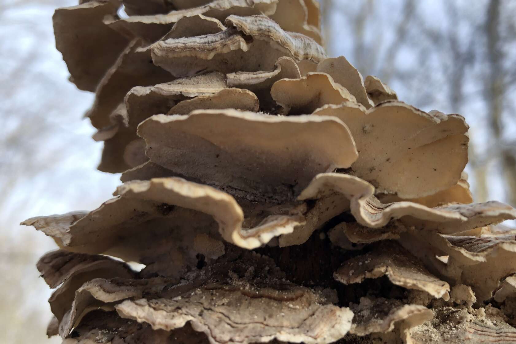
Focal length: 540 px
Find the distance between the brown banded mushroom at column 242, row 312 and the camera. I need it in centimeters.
Approximately 13.2 cm.

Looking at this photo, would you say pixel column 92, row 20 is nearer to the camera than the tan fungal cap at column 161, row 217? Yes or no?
no

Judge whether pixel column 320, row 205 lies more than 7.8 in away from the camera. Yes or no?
no

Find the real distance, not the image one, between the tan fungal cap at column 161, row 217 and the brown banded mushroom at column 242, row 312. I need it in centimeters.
They're about 4.7 cm apart.

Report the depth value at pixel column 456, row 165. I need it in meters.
0.163 m from the camera.

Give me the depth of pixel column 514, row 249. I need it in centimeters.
Roughly 13.9 cm from the viewpoint.

